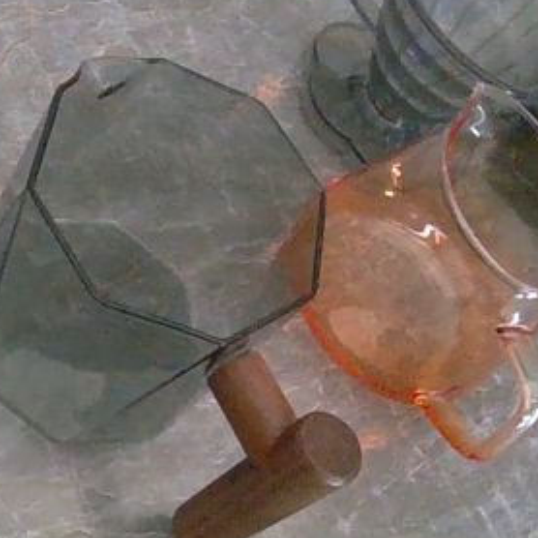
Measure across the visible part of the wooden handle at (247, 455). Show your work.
Actual size: about 4.0 cm
Endpoints: (209, 384), (282, 518)
Size in pixels = sqrt((282 - 209)^2 + (518 - 384)^2) = 153 px
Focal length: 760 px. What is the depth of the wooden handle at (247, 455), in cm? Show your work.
Distance from the camera = focal length * actual size / size in pixels = 760 * 4.0 / 153 = 19.9 cm
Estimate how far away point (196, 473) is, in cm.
27.1
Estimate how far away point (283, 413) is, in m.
0.197
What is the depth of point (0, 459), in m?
0.247
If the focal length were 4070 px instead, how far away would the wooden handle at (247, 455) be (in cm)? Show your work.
Distance from the camera = focal length * actual size / size in pixels = 4070 * 4.0 / 153 = 106.4 cm
